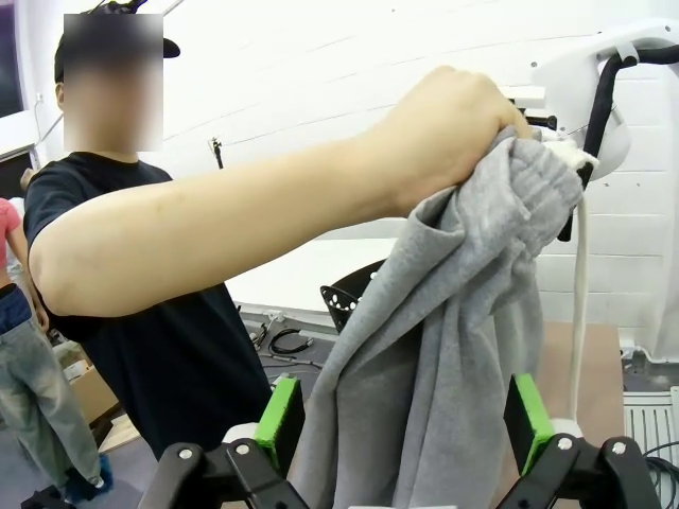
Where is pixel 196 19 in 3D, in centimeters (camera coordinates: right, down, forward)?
(-94.8, -159.8, 208.0)

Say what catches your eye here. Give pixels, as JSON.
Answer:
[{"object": "grey fabric", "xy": [446, 350]}]

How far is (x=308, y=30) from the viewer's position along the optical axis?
5.984ft

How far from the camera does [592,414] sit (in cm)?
49.9

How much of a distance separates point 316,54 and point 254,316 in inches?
78.97

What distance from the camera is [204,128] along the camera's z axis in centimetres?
241.2

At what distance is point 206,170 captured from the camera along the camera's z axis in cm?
254.8

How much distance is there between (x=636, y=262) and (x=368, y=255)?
4.082ft

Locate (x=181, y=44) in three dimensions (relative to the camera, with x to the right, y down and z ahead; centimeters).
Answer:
(-108.8, -149.3, 220.9)

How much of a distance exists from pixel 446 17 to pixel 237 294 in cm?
151.9

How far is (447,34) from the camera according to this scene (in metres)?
1.511

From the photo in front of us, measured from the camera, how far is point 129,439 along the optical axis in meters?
1.892

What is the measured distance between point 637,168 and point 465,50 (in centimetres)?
93.3

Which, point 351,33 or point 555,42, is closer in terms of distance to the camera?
point 555,42

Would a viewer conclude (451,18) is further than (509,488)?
Yes

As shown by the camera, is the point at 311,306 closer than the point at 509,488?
No

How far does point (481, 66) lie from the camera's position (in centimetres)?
149.4

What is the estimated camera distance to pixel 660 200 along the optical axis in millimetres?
1226
